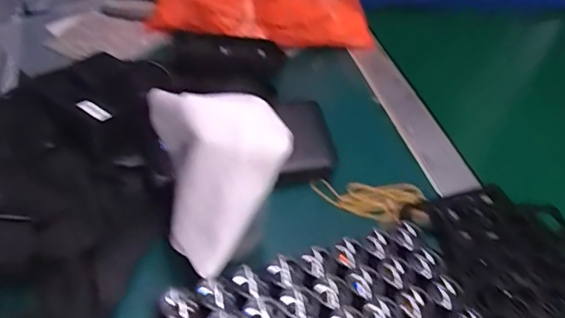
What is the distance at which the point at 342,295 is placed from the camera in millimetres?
332

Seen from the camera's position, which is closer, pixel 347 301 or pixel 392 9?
pixel 347 301

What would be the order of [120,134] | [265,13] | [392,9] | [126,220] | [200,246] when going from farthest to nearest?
[392,9], [265,13], [120,134], [126,220], [200,246]

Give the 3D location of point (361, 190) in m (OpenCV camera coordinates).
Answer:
(0.066, 0.026, 0.434)

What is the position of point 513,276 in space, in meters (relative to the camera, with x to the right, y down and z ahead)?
(0.168, 0.085, 0.380)

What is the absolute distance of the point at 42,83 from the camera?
1.402ft

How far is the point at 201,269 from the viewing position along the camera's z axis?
1.082 ft

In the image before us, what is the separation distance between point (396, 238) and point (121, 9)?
406 millimetres

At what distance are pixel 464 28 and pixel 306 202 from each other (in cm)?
53.8

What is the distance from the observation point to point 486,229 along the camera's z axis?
0.407 metres

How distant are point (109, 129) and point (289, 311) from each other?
0.205 m

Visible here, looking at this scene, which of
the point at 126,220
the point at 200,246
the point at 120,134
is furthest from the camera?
the point at 120,134

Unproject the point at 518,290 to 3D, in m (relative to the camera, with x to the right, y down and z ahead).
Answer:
(0.168, 0.094, 0.373)

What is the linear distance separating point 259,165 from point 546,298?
0.231 metres

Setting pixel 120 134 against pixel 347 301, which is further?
pixel 120 134

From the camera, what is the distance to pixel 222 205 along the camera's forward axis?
31.0cm

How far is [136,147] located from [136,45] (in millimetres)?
167

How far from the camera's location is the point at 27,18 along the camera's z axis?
0.557 m

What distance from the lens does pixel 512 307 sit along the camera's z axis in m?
0.363

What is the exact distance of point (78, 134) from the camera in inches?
16.00

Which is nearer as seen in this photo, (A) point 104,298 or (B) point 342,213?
(A) point 104,298

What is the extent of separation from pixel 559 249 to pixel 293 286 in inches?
8.15

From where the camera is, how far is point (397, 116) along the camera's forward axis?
510 millimetres
